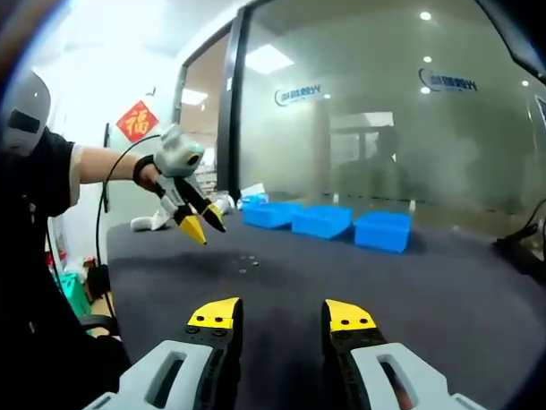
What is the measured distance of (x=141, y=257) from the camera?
0.987 feet

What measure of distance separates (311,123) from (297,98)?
0.151 m

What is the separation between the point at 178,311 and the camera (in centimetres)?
16.7

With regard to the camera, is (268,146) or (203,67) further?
(203,67)

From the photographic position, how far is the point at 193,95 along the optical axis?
1495 millimetres

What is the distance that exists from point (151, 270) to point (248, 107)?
3.111 feet

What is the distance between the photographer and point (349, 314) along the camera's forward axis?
8.1 centimetres

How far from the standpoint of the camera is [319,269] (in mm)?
274

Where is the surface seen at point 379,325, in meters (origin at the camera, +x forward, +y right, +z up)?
(0.136, 0.102, -0.117)

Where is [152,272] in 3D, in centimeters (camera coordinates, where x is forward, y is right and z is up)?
(24.9, -19.7, -10.7)

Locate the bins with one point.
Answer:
(327, 222)

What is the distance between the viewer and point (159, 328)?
0.442ft

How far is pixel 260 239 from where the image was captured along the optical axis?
43.3 cm

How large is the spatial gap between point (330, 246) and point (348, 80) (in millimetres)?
637

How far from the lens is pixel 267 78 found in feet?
2.746

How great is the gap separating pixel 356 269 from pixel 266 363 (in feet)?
0.678

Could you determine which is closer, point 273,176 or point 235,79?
point 273,176

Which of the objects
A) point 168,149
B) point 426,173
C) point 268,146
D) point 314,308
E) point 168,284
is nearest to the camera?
point 314,308
